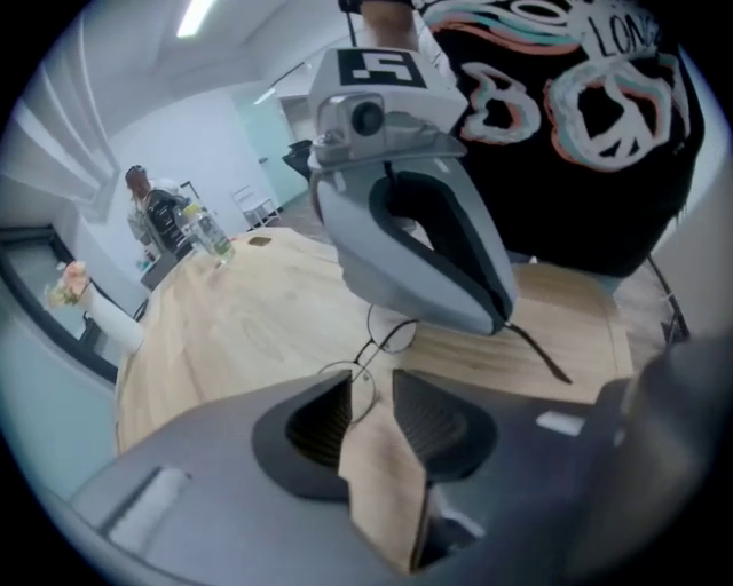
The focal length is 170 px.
depth reading for the point at (211, 263)	43.3 centimetres
camera distance the wooden table at (253, 308) minus the point at (344, 255)	14.9 centimetres
camera depth of the point at (284, 239)	37.5 centimetres
the point at (244, 253)–the wooden table at (253, 308) distance	25.1 centimetres
the point at (230, 199) depth value	228.5 centimetres
Euclidean the point at (230, 199)–the point at (284, 239)	321.8 centimetres
direct distance the point at (230, 390)–the point at (211, 263)	48.1 centimetres
